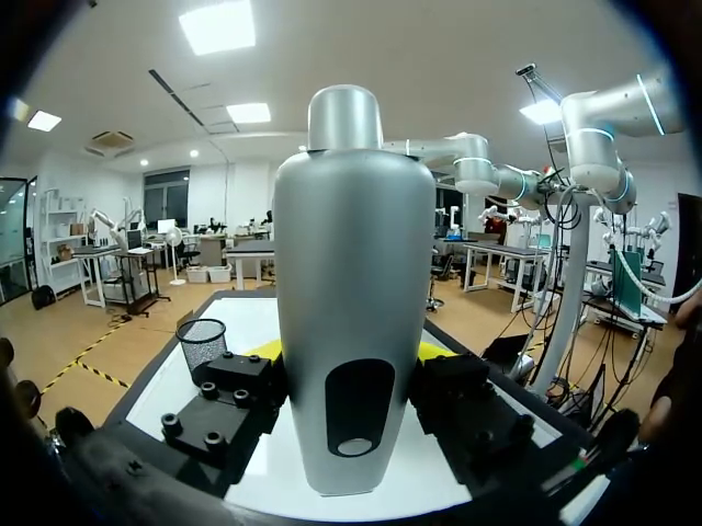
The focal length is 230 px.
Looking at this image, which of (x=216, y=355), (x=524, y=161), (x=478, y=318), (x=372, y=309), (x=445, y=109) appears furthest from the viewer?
(x=524, y=161)

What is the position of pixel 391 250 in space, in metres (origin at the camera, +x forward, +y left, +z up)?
(0.067, -0.012, 0.001)

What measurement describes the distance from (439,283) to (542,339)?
2309 mm

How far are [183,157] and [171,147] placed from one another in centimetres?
70.8

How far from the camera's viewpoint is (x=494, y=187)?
59.6 cm

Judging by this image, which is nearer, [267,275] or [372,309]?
[372,309]

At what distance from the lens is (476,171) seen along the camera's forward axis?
0.574 meters

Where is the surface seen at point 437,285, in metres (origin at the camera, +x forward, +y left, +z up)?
(3.750, -1.470, -0.516)

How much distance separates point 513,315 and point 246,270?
13.469ft

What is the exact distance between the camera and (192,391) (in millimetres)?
256

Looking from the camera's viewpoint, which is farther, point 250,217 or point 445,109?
point 250,217

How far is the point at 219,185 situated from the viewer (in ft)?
15.708

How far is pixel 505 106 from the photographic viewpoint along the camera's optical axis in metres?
2.054

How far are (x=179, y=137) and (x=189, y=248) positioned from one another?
2545 mm

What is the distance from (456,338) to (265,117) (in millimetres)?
3728

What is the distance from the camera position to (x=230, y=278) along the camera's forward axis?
364.3 centimetres

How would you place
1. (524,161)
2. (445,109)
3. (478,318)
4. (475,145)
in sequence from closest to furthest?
(475,145)
(478,318)
(445,109)
(524,161)

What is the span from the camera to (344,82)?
6.955 feet

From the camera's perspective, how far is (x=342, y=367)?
7.1cm

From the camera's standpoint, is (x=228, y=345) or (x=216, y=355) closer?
(x=216, y=355)

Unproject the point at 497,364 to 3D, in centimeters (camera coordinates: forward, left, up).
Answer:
(93.7, -76.6, -57.2)

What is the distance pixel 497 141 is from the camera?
3299 millimetres

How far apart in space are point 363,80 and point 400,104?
29.98 inches
